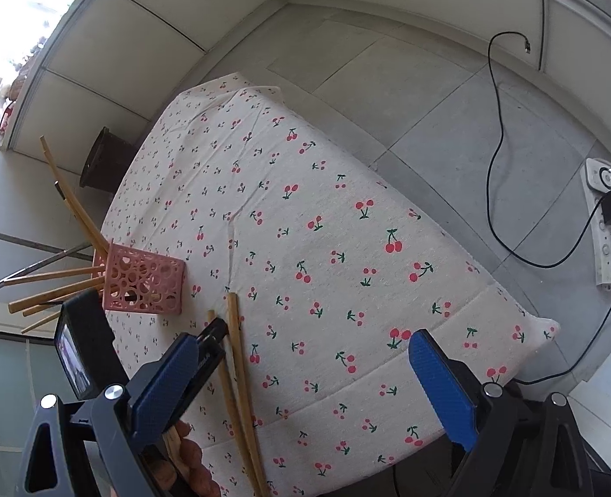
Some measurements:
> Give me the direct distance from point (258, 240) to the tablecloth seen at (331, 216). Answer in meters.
Approx. 0.074 metres.
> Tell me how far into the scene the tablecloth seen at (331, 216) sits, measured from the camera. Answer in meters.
Approx. 0.215 metres.
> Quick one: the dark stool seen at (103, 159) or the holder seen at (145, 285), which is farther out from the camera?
The dark stool.
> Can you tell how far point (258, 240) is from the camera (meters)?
Approx. 0.248 metres.
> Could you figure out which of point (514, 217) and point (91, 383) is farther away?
Point (514, 217).
